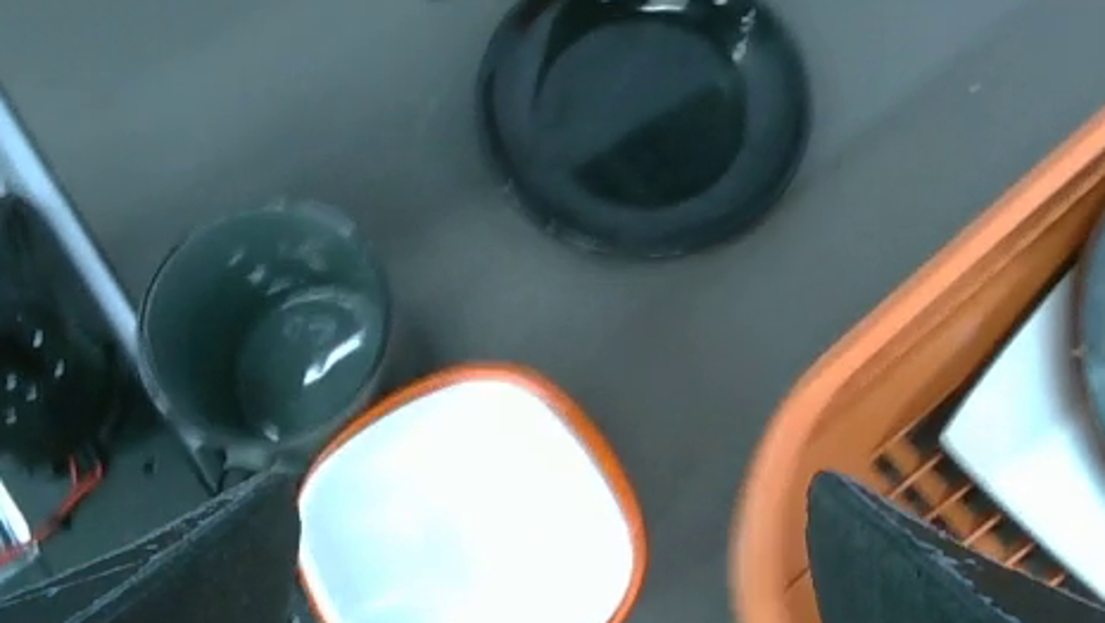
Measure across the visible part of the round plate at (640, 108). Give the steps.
Physical size ≈ 14.4 cm
Edges: (487, 146), (806, 92)
Apparent size = √((806 − 487)² + (146 − 92)²) = 324 px
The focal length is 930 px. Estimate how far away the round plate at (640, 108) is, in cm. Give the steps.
Depth = focal length × physical size ÷ apparent size = 930 × 14.4 ÷ 324 = 41.3 cm
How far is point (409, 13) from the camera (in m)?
0.45
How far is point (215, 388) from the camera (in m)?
0.37
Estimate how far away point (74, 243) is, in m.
0.42
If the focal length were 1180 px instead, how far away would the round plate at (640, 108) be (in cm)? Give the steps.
Depth = focal length × physical size ÷ apparent size = 1180 × 14.4 ÷ 324 = 52.4 cm
